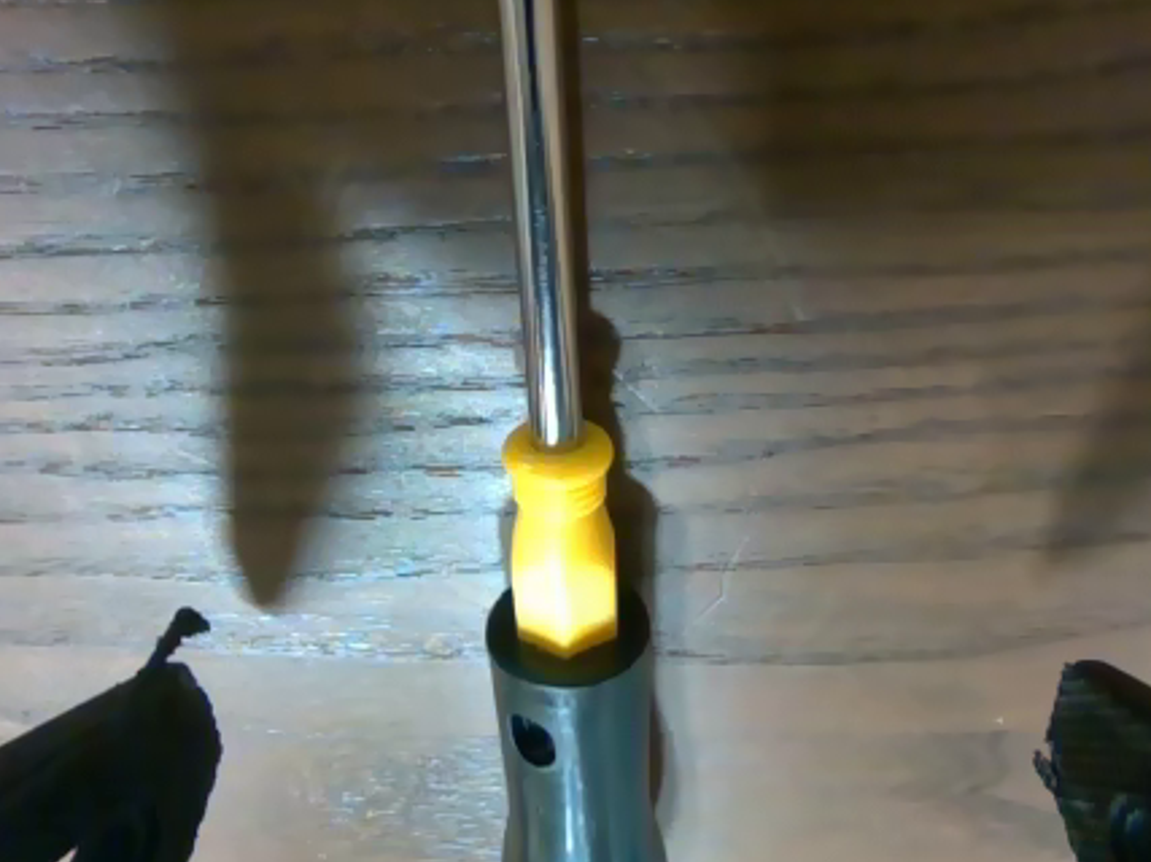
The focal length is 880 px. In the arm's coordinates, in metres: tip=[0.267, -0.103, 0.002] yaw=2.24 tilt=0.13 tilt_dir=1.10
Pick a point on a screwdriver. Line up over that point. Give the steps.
Screwdriver: at (567, 623)
Where the gripper would land: (620, 736)
Offset right in the picture ~ -0.005 m
Offset up in the picture ~ 0.014 m
Picture right, in the arm's axes = (cos(yaw), sin(yaw)) = (cos(2.24), sin(2.24)) = (-0.620, 0.784)
Picture up, in the arm's axes = (-sin(yaw), cos(yaw)) = (-0.784, -0.620)
Move = offset right * picture right + offset up * picture up = -0.005 * (-0.620, 0.784) + 0.014 * (-0.784, -0.620) = (-0.008, -0.013) m
New position = tip + move = (0.267, -0.103) + (-0.008, -0.013) = (0.259, -0.116) m
Distance to move = sqrt((-0.008)**2 + (-0.013)**2) = 0.015 m
Already lined up (within 0.02 m)? 0.015 < 0.02, so yes
